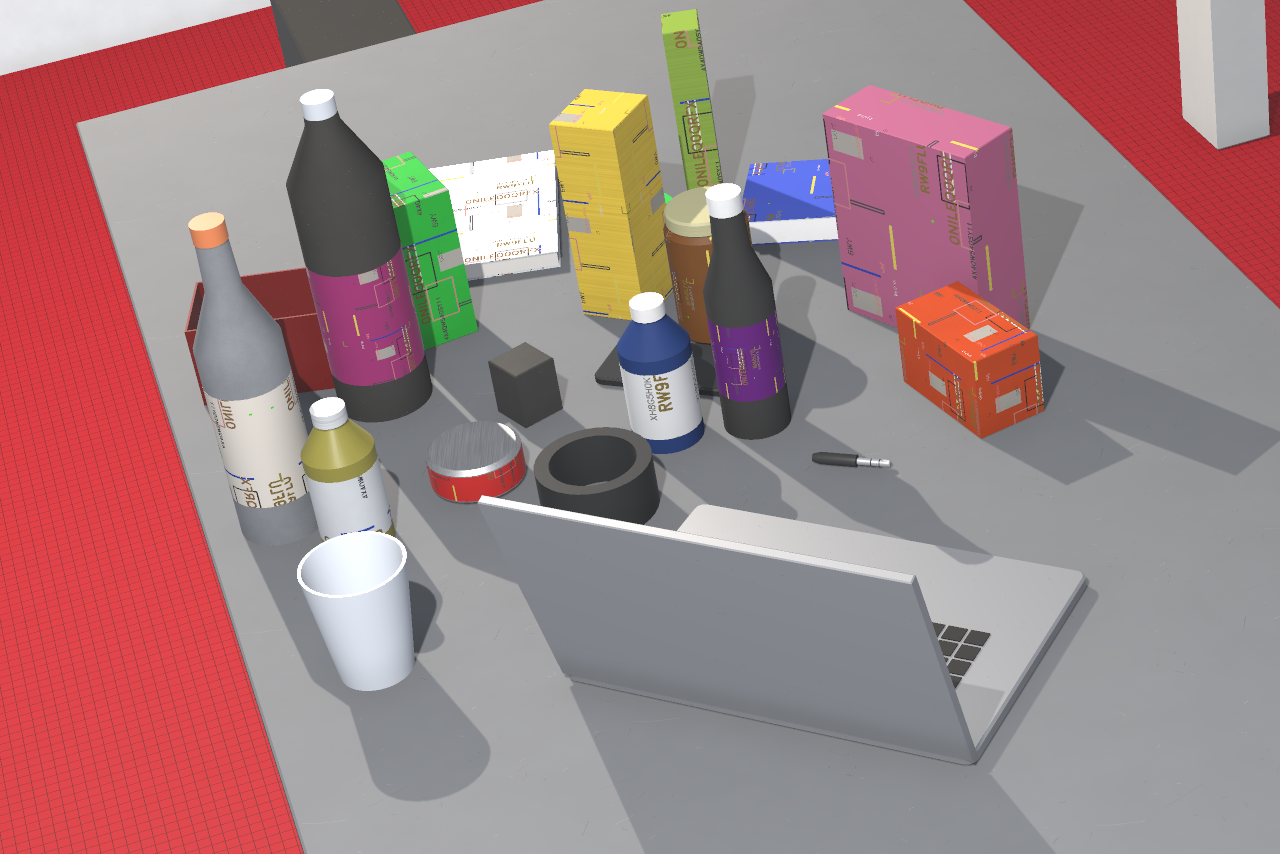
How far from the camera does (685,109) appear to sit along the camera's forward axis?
2.864 metres

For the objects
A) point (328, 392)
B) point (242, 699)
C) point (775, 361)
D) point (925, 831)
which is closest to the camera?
point (925, 831)

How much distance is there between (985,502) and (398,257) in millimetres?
578

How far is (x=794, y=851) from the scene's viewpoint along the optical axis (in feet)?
6.964

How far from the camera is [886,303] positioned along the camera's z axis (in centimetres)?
269.4

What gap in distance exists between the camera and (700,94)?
112.44 inches

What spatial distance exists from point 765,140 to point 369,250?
0.591 metres

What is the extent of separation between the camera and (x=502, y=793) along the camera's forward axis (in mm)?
2226

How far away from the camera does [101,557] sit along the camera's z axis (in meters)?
4.308

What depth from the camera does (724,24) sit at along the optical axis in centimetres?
329.6

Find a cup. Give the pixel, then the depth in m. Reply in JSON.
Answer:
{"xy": [362, 607], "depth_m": 2.300}

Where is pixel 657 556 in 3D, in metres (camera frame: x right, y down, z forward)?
(0.013, 0.093, 2.125)

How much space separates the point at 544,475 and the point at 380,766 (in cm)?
33.3

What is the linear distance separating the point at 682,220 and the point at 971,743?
68.5cm

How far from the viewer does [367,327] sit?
264.4cm

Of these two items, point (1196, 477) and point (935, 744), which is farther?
point (1196, 477)

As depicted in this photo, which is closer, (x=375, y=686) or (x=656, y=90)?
(x=375, y=686)

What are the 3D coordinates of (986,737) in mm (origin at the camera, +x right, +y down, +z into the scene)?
(256, 229, 2182)
